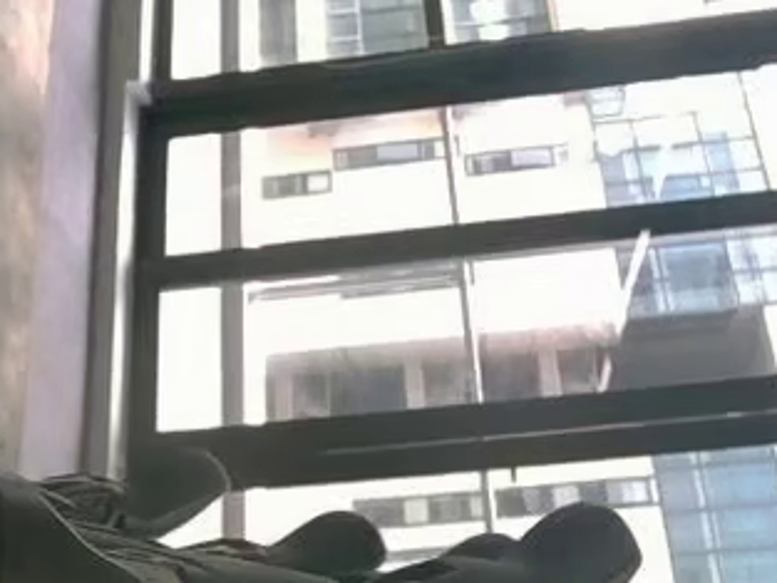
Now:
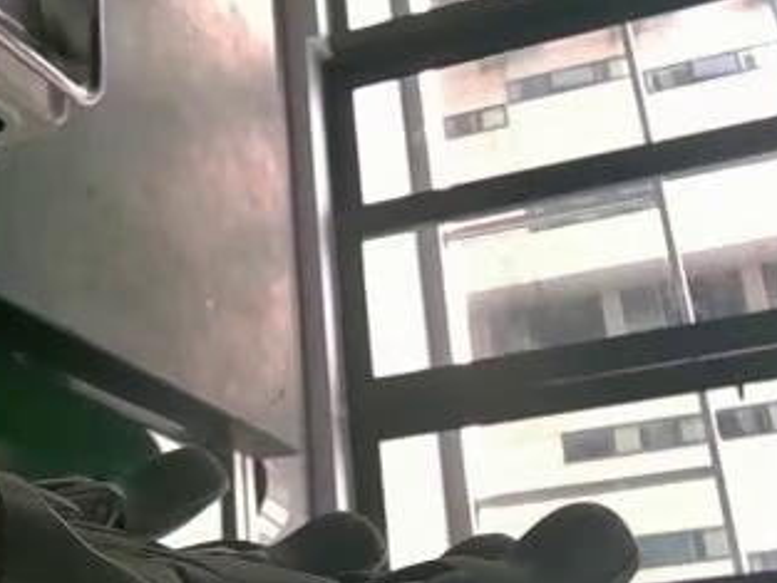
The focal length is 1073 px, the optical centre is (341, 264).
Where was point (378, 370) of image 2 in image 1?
[162, 425]
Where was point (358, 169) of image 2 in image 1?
[165, 220]
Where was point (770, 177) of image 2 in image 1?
[571, 268]
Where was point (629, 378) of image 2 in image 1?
[418, 451]
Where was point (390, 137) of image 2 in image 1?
[205, 191]
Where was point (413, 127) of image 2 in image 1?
[229, 183]
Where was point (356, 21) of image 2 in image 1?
[180, 71]
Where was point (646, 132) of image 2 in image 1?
[455, 213]
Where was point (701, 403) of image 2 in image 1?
[482, 481]
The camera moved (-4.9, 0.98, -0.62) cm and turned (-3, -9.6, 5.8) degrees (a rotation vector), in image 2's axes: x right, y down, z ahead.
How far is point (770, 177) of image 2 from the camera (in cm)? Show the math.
Match in image 1: (571, 268)
Lens distortion: small
Corrected for the turn = (571, 268) rotated by (3, 9.6, -5.8) degrees = (765, 176)
Shift in x = 765 - 770 = -5 px, too small to triangulate
Estimated depth ≈ 276.2 cm
